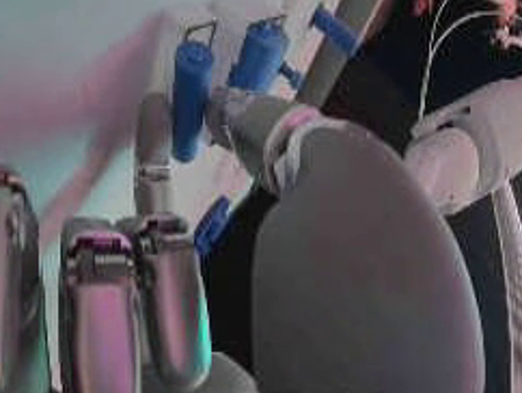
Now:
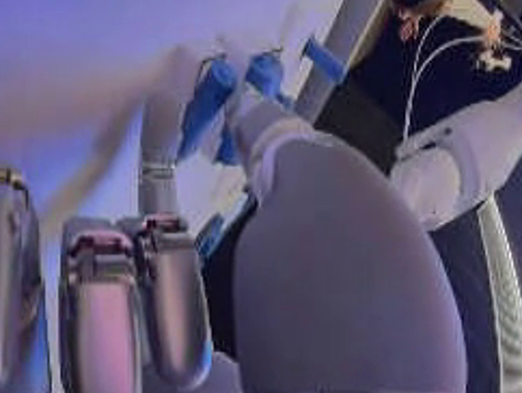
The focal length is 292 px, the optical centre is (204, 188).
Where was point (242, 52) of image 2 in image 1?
[238, 21]
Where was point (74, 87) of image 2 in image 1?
[30, 69]
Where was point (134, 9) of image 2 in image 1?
out of view
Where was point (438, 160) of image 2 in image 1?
[456, 141]
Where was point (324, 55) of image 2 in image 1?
[335, 25]
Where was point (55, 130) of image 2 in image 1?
[12, 121]
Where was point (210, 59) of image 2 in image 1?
[198, 27]
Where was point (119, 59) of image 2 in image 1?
[84, 32]
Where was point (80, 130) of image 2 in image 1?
[45, 118]
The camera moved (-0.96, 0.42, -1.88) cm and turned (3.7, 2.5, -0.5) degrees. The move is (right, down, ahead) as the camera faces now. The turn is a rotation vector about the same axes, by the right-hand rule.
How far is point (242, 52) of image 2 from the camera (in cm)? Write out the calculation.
Match in image 1: (238, 21)
Lens distortion: too large to triangulate
Estimated depth ≈ 14.3 cm
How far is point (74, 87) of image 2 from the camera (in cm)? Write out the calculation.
Match in image 1: (30, 69)
Lens distortion: too large to triangulate
Estimated depth ≈ 9.3 cm
